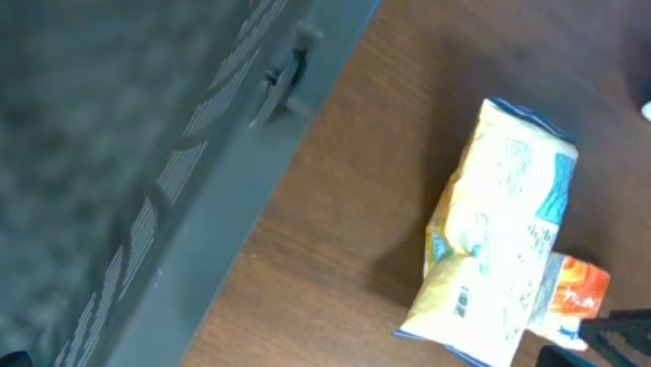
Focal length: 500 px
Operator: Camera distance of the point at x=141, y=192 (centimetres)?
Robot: I'd estimate 36.5 centimetres.
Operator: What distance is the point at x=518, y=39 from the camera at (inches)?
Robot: Approximately 18.6 inches.
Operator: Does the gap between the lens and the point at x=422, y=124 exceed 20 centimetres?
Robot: yes
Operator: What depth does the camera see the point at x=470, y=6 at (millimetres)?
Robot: Roughly 460 millimetres.
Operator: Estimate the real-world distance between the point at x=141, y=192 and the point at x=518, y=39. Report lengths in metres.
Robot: I get 0.357 metres.
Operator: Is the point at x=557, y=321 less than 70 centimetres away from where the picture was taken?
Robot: yes
